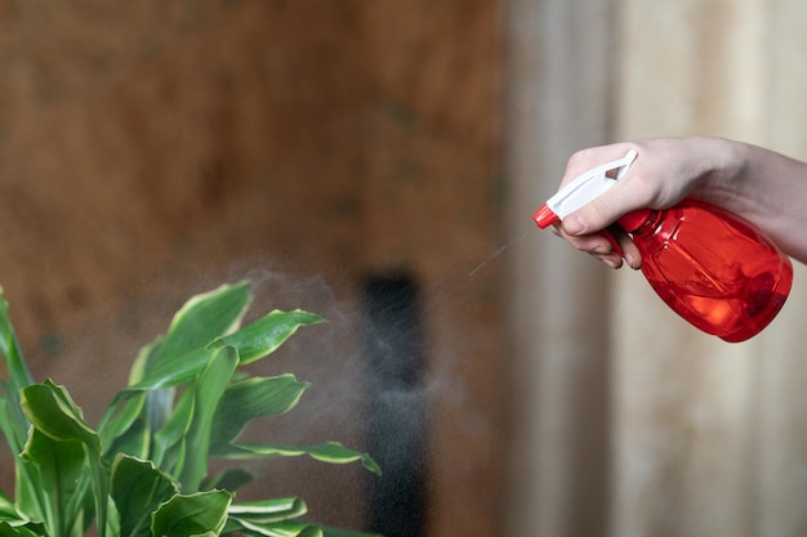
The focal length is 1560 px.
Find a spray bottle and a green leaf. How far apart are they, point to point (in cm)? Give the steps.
Spray bottle: at (694, 255), depth: about 124.6 cm
Green leaf: at (295, 451), depth: about 130.5 cm
Difference across the image: about 36.0 cm
Depth difference = 130.5 - 124.6 = 5.9 cm
Straight-line distance = sqrt(difference across the image^2 + depth difference^2) = sqrt(36.0^2 + 5.9^2) = 36.5 cm
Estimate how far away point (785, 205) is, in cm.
141.6
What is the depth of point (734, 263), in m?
1.254
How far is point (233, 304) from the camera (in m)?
1.427
